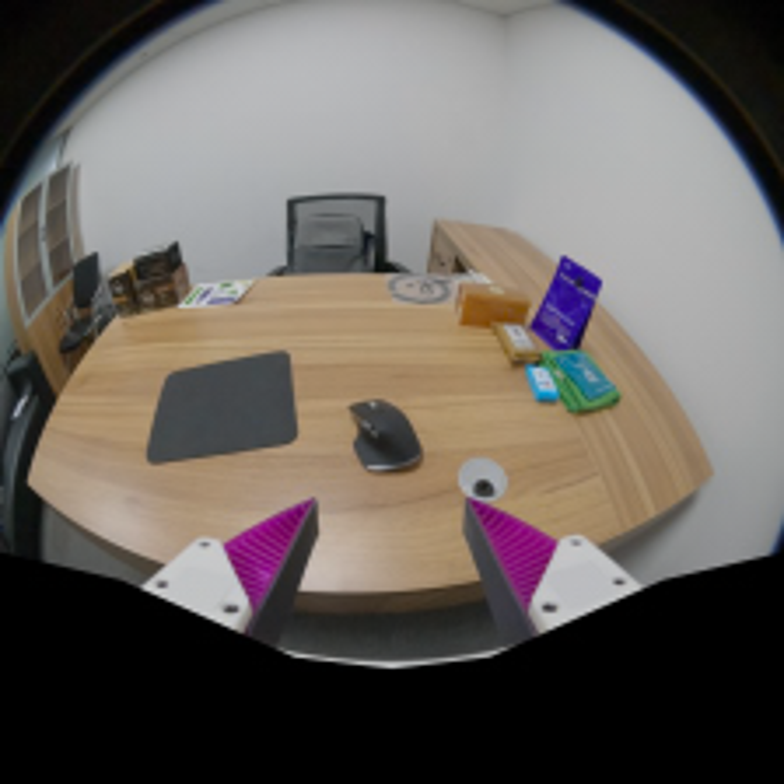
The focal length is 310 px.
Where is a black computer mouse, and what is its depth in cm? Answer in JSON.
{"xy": [386, 439], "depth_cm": 37.3}
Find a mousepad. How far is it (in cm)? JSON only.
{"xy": [243, 404], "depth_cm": 44.0}
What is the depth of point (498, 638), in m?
0.743
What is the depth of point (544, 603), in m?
0.064
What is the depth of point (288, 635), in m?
0.721
